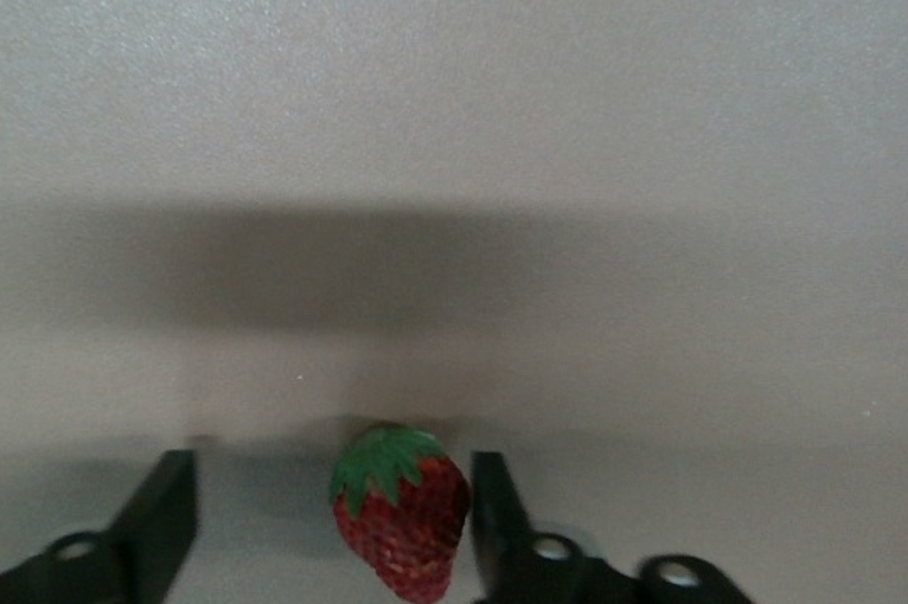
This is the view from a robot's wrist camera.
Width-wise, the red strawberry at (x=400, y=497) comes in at 3.3 centimeters.
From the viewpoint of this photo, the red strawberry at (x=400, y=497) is 13.8 centimeters away.
